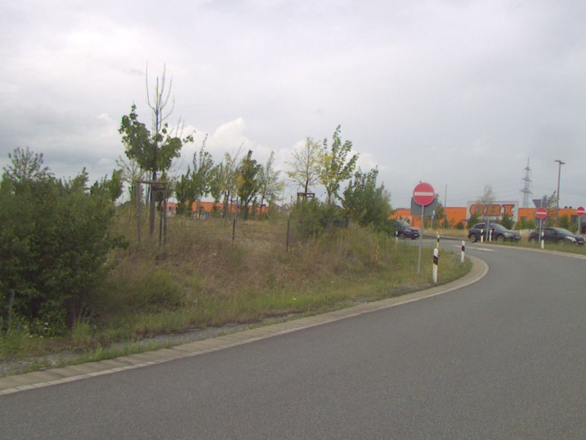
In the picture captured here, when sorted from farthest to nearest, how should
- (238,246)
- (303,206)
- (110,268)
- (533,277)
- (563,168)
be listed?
(563,168), (303,206), (533,277), (238,246), (110,268)

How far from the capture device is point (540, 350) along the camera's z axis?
26.3 feet

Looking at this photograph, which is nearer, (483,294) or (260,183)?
(483,294)

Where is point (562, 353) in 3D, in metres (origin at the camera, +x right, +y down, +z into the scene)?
(3.53, 1.70, 7.88)

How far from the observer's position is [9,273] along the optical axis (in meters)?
8.96

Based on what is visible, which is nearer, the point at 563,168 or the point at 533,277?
the point at 533,277

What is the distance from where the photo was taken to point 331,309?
12230mm

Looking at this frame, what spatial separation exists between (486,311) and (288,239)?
30.8ft

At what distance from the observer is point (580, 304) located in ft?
43.2

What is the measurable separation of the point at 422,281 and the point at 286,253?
4366 millimetres

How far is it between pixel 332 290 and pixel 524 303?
5014mm

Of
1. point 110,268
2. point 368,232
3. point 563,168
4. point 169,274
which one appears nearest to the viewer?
point 110,268

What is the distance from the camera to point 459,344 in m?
8.52

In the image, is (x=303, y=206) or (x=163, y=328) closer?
(x=163, y=328)

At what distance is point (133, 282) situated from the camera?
1288 centimetres

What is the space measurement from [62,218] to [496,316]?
8.01 metres

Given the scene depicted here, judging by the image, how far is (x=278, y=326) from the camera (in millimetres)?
10091

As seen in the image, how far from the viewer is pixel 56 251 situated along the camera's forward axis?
30.9 ft

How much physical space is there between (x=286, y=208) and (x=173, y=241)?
11.9m

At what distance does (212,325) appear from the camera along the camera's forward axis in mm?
10317

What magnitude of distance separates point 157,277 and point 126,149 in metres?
4.22

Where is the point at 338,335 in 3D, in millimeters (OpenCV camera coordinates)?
(698, 1745, 9149)

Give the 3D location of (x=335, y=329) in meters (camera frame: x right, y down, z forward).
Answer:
(0.69, 1.75, 9.67)
